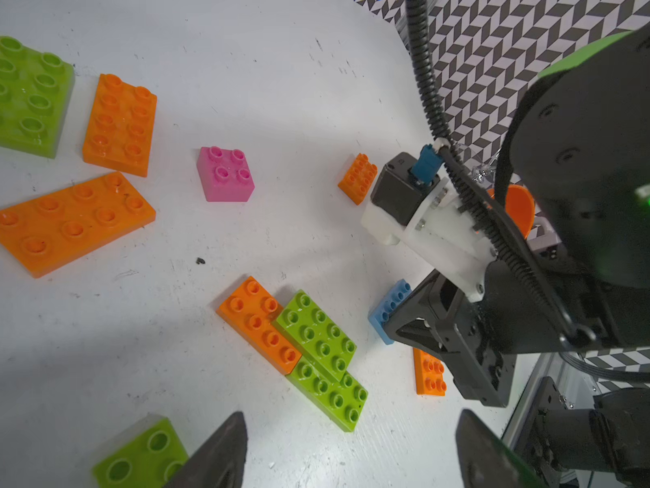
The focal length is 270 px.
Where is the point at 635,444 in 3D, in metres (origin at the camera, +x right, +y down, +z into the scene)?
(0.311, 0.188, 0.241)

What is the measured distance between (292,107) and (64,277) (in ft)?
0.824

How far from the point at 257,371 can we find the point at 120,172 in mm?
146

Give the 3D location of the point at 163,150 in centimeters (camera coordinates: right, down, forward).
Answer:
(-11.7, -6.2, 21.1)

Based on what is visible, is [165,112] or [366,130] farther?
[366,130]

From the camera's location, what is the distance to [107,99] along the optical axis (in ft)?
0.631

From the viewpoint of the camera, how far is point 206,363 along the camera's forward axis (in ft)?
0.554

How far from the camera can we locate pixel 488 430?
0.073m

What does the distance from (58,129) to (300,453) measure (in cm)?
23.9

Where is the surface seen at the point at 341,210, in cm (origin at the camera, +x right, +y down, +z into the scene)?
(2.0, -3.2, 29.5)

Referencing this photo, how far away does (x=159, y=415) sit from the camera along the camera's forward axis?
14.7 cm

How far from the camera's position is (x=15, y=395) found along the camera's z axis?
125mm

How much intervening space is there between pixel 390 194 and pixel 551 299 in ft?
0.318

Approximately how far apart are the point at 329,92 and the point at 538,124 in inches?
12.51

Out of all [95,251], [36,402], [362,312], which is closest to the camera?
[36,402]

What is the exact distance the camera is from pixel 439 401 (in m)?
0.261

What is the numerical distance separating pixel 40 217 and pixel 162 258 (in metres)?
0.056

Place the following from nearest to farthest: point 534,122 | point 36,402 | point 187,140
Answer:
1. point 534,122
2. point 36,402
3. point 187,140

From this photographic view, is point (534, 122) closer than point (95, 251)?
Yes

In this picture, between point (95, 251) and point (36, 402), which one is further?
point (95, 251)

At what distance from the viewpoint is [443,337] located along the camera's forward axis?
0.146 metres

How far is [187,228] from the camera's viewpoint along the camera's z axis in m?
0.197

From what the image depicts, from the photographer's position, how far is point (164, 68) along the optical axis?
242 mm
